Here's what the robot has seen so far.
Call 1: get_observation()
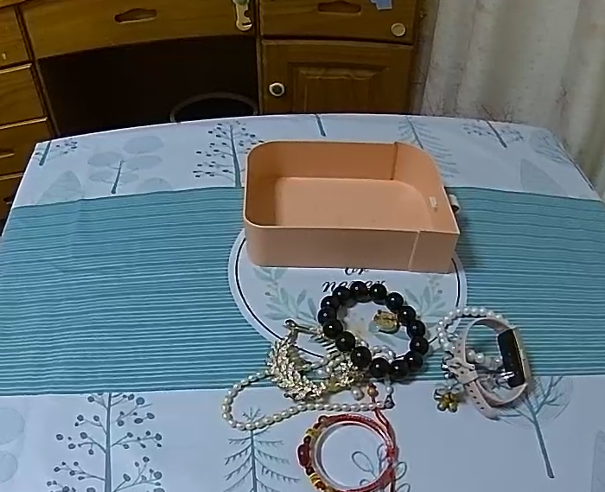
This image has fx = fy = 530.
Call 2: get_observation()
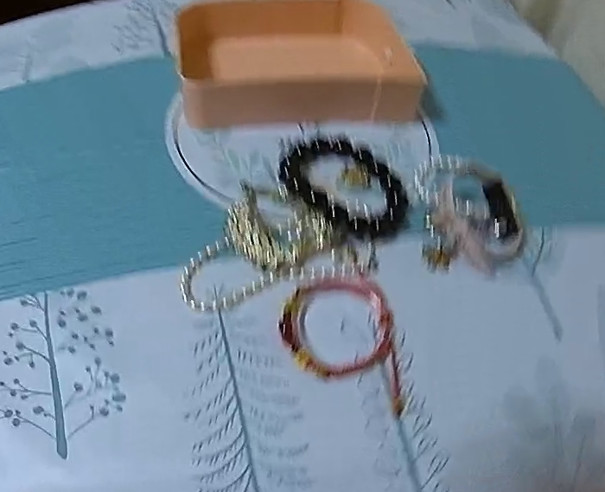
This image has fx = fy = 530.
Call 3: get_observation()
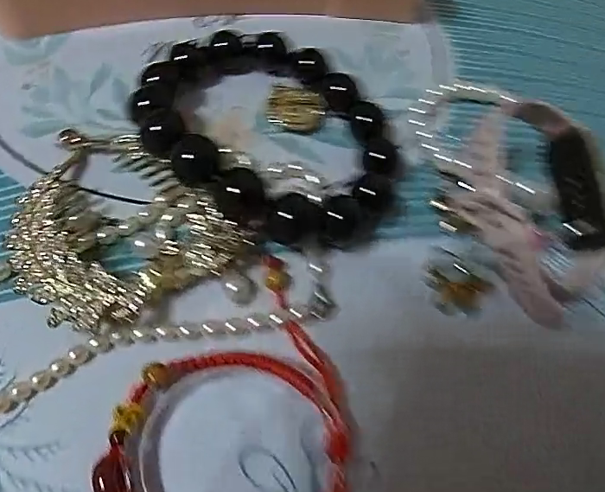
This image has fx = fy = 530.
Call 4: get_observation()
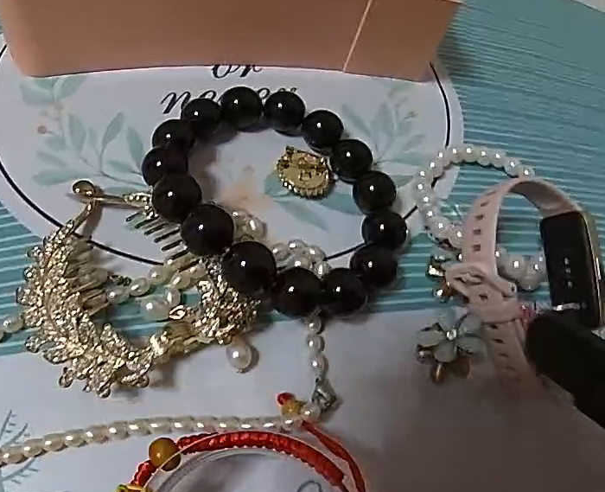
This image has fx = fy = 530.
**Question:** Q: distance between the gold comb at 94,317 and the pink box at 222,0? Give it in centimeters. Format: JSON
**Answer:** {"estimate_cm": 12.2}

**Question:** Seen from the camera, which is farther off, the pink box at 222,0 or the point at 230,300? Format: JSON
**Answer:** {"estimate": "pink box at 222,0"}

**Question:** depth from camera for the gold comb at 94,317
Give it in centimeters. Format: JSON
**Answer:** {"estimate_cm": 15.1}

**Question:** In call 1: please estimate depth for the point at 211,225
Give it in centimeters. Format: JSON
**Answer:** {"estimate_cm": 49.1}

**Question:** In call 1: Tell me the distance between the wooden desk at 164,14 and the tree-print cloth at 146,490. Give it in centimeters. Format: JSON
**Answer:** {"estimate_cm": 99.4}

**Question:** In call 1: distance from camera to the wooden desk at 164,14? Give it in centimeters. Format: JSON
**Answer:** {"estimate_cm": 103.2}

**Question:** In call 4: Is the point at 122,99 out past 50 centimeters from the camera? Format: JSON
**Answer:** {"estimate": false}

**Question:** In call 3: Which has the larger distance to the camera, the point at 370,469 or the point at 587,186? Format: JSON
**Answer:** {"estimate": "point at 587,186"}

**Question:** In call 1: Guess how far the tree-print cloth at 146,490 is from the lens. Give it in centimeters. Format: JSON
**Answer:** {"estimate_cm": 30.9}

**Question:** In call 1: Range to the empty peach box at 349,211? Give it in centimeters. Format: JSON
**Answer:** {"estimate_cm": 51.2}

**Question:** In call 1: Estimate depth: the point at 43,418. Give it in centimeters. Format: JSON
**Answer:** {"estimate_cm": 34.2}

